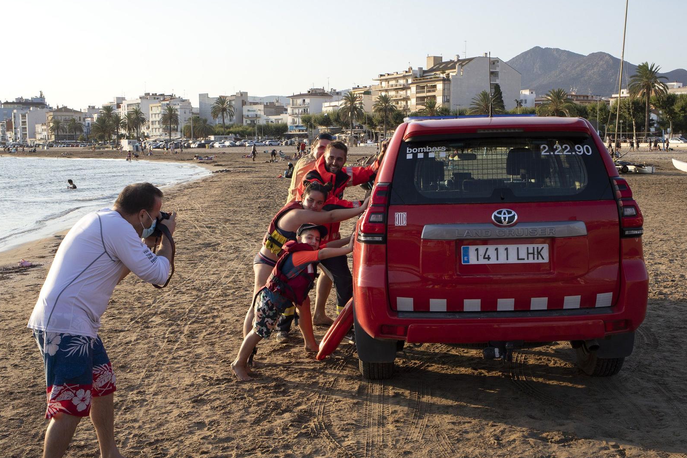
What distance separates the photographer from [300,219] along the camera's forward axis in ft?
18.0

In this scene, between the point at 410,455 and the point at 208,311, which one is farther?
the point at 208,311

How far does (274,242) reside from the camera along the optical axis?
5655 millimetres

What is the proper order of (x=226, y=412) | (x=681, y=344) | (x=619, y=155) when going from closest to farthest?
1. (x=226, y=412)
2. (x=681, y=344)
3. (x=619, y=155)

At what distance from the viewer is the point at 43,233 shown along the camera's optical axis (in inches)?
704

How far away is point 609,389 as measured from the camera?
4880 millimetres

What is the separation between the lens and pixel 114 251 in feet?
11.5

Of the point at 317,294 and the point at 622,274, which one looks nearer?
the point at 622,274

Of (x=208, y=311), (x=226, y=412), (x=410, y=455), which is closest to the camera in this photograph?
(x=410, y=455)

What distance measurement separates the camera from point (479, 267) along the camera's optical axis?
417cm

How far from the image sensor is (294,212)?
5.54 metres

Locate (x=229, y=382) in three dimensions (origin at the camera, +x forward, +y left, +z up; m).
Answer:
(5.22, 0.85, -1.15)

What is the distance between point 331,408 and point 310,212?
1584mm

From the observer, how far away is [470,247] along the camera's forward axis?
417 centimetres

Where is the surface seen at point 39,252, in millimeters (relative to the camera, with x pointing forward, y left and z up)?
(13128, 5684, -449)

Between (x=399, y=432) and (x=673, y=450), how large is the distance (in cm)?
156

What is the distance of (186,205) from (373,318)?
18.3 m

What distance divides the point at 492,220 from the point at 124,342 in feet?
12.4

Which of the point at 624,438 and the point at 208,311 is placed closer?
the point at 624,438

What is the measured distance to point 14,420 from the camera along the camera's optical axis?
4.54m

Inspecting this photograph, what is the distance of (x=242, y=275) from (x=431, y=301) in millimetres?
5531

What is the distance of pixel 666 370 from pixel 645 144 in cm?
7655

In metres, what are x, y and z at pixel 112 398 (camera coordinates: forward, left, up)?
(3.73, 1.23, -0.90)
